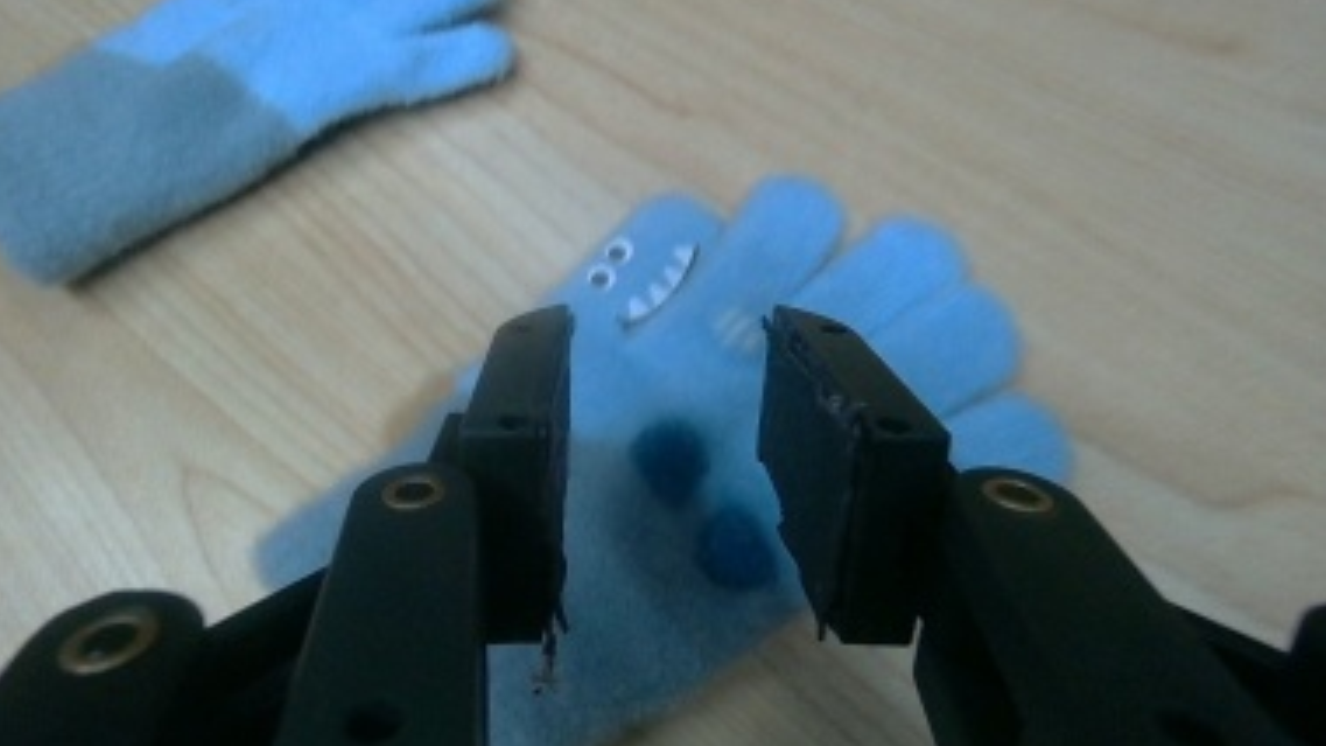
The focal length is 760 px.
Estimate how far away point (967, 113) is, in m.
0.172
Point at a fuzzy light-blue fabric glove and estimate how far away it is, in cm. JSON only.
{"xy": [680, 593], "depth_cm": 12.8}
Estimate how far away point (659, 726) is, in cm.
12.1
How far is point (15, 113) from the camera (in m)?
0.167
